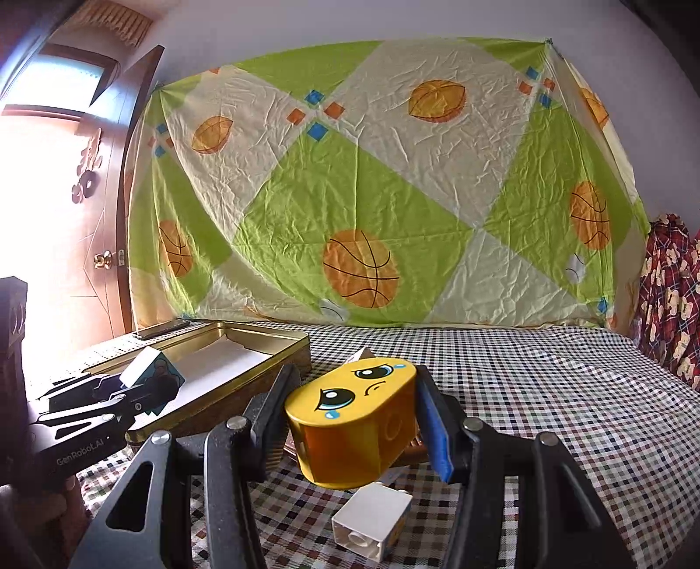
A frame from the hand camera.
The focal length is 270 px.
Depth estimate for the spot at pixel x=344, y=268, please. About 53.8 cm
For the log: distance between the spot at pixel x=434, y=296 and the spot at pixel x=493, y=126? About 39.9 cm
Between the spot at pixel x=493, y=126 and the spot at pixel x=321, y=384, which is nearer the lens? The spot at pixel x=321, y=384
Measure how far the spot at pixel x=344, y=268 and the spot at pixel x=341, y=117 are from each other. About 33.6 cm
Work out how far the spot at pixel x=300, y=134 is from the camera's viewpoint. About 50.2 cm
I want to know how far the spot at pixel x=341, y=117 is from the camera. About 48.1 cm
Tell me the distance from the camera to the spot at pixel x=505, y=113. About 41.4 cm
